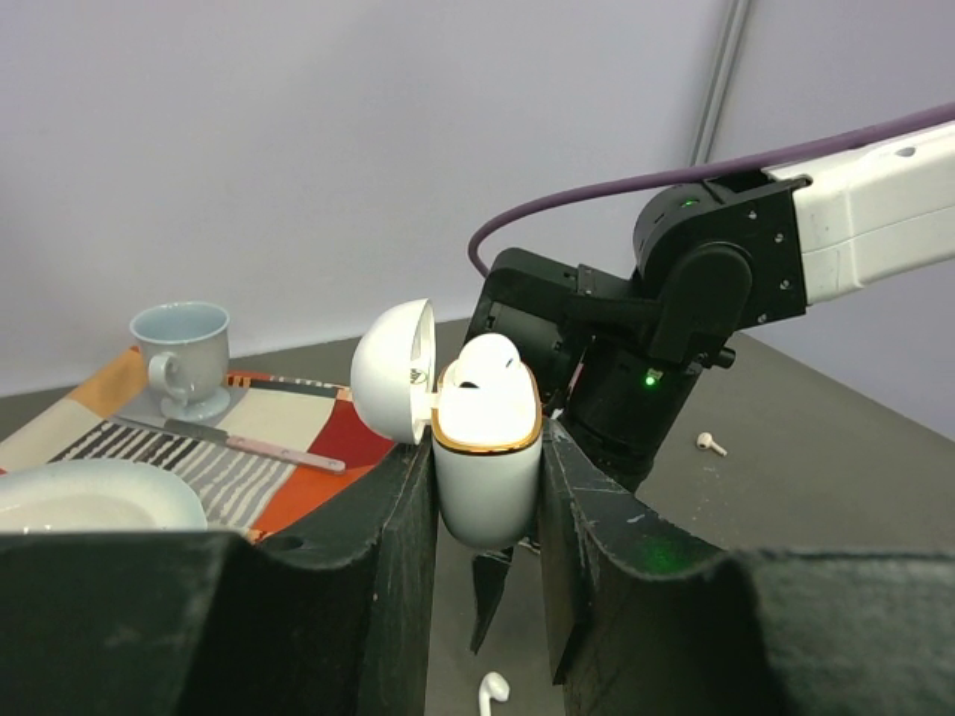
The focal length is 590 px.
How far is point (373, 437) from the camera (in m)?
0.564
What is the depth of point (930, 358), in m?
0.734
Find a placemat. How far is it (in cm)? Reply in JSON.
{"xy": [254, 495], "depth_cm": 48.4}
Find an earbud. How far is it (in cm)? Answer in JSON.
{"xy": [496, 686], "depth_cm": 36.1}
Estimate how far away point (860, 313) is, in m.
0.797
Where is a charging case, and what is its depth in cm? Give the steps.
Location: (488, 424)
Edges: (384, 315), (534, 505)
Span in pixels = sqrt((534 - 384)^2 + (505 - 315)^2) = 242 px
Physical span ≈ 5.0 cm
Distance from the camera = focal length * physical span / span in pixels = 590 * 5.0 / 242 = 12.2 cm
